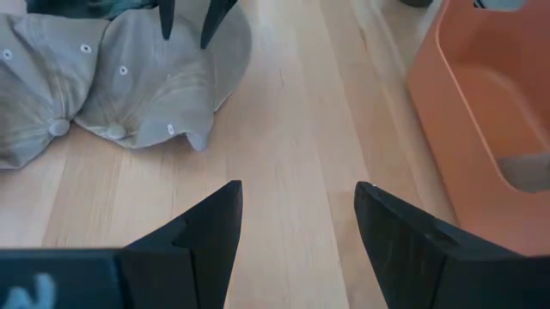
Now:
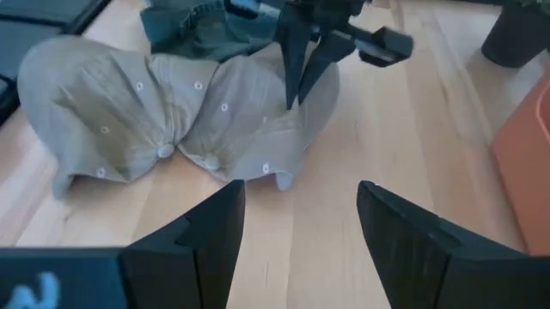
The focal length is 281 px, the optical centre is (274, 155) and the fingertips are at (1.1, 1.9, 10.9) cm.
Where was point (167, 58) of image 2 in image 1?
[38, 18]
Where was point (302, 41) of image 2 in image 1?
out of view
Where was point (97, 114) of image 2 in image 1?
out of view
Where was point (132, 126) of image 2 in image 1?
[10, 104]
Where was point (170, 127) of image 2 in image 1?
[59, 100]
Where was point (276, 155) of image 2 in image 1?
[180, 115]
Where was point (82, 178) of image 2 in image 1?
out of view
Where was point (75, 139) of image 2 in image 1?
out of view
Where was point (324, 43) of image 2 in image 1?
out of view
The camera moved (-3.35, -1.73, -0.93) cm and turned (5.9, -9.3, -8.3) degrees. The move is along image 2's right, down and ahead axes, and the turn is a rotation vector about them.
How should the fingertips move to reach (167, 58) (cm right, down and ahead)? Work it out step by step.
In image 1: (38, 18)
Lens distortion: small
With the camera's turn undone = (38, 18) rotated by (-5.9, 9.3, 8.3) degrees = (131, 39)
Parallax in x = 131 - 167 = -36 px
Pixels from centre = 131 - 274 = -143 px
Depth = (focal length · move right - pixels from centre · move ahead) / parallax = (281 · (-3.35) - (-143) · (-0.93)) / (-36) = (-941.35 - 132.99) / (-36) = -1074.34 / (-36) = 29.8 cm
Right of the camera ≈ -11.5 cm
Down from the camera ≈ -10.3 cm
Offset = (right, down, depth) - fingertips = (-11.5, -10.3, 29.8) - (1.1, 1.9, 10.9) = (-12.6, -12.2, 18.9) cm
Between the fingers? no
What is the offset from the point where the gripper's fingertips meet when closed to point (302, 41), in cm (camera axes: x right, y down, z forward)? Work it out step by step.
In image 1: out of view, so can't triangulate
Depth by eye ≈ 24.9 cm
Right of the camera = (x - centre x) · depth / focal length = (302 - 274) · 24.9 / 281 = 2.5 cm
Down from the camera = (y - centre y) · depth / focal length = (41 - 155) · 24.9 / 281 = -10.1 cm
Offset = (right, down, depth) - fingertips = (2.5, -10.1, 24.9) - (1.1, 1.9, 10.9) = (1.4, -12.0, 14.0) cm
Between the fingers? no
